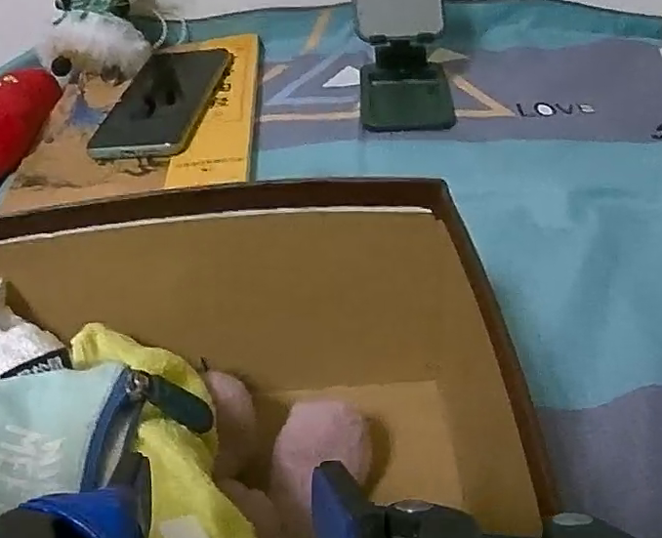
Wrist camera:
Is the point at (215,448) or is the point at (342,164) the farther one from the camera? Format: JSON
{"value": "point at (342,164)"}

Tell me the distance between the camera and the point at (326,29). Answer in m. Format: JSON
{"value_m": 0.630}

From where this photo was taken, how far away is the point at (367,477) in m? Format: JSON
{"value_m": 0.294}

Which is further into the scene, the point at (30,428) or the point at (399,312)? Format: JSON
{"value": "point at (399,312)"}

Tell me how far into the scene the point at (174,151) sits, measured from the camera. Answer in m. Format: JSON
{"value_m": 0.487}

